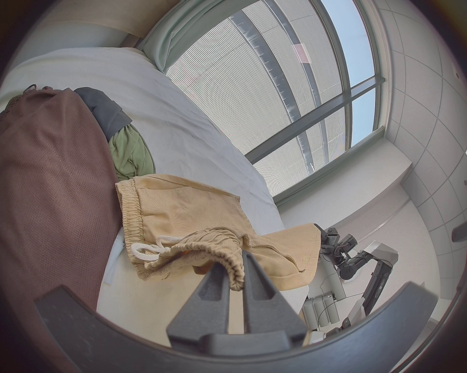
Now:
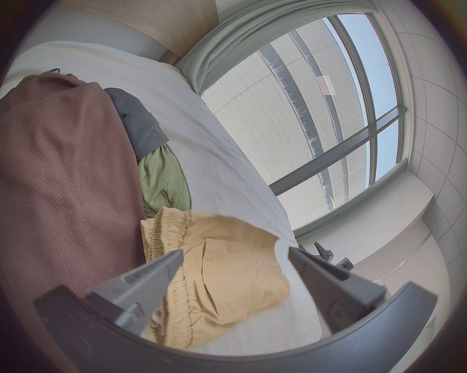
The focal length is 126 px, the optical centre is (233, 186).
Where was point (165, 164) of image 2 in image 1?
[129, 139]
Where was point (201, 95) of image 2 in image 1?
[166, 71]
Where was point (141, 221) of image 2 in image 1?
[116, 184]
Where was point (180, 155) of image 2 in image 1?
[144, 131]
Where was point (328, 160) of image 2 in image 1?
[303, 125]
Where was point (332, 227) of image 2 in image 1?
[310, 191]
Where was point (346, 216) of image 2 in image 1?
[323, 179]
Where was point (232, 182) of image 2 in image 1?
[199, 151]
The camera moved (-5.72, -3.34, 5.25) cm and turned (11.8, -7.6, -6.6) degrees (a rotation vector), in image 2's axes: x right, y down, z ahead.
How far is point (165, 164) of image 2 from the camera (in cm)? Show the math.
In image 1: (129, 139)
Lens distortion: too large to triangulate
Estimated depth ≈ 18.2 cm
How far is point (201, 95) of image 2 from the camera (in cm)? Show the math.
In image 1: (166, 71)
Lens distortion: too large to triangulate
Estimated depth ≈ 87.1 cm
